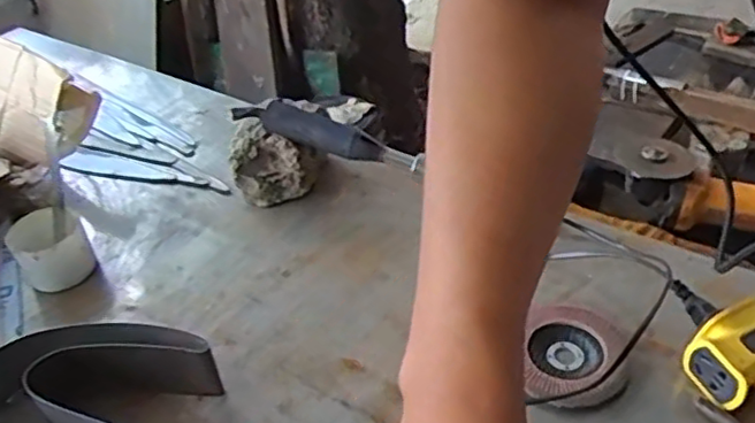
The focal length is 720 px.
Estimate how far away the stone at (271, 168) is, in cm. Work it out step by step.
Edge pixels: (231, 141), (313, 186)
Actual span ≈ 9.7 cm
Apparent span = √((313 − 231)² + (186 − 141)²) = 94 px
Depth = focal length × actual span ÷ apparent span = 720 × 9.7 ÷ 94 = 74.3 cm
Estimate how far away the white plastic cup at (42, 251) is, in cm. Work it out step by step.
Edge pixels: (31, 212), (73, 287)
Actual span ≈ 8.0 cm
Apparent span = √((73 − 31)² + (287 − 212)²) = 86 px
Depth = focal length × actual span ÷ apparent span = 720 × 8.0 ÷ 86 = 67.0 cm
